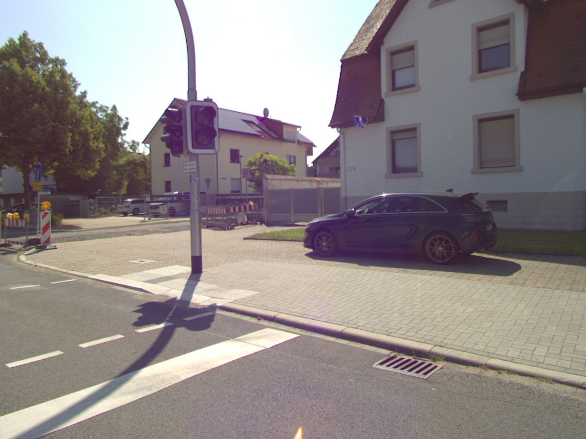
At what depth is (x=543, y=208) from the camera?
13.9m

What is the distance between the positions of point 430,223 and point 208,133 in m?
4.67

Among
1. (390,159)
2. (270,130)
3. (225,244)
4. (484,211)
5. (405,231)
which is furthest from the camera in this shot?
(270,130)

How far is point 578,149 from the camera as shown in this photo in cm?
1327

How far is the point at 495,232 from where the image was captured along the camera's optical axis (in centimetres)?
914

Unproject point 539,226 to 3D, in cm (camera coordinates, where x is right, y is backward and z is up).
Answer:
(755, -1402, -19)

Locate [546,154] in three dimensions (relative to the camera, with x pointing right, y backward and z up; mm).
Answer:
(7684, -13789, 1935)

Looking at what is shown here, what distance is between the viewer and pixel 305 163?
53140 millimetres

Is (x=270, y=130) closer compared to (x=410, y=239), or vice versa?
(x=410, y=239)

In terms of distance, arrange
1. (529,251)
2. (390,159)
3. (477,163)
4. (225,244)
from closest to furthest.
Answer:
(529,251), (225,244), (477,163), (390,159)

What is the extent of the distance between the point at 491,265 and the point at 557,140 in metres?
7.17

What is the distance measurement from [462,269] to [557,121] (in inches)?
319

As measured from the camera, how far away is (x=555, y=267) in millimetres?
8283

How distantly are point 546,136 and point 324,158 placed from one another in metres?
61.2

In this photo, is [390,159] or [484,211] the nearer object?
[484,211]

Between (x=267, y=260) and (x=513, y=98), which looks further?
(x=513, y=98)

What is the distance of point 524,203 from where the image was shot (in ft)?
46.7

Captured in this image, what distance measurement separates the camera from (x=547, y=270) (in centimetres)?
792

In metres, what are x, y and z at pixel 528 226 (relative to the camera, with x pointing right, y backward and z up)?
(7.31, -14.18, -0.18)

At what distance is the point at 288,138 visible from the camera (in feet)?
165

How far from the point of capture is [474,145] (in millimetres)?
15135

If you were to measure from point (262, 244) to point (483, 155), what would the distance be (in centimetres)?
802

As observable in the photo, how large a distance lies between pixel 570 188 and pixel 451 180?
3.47 metres
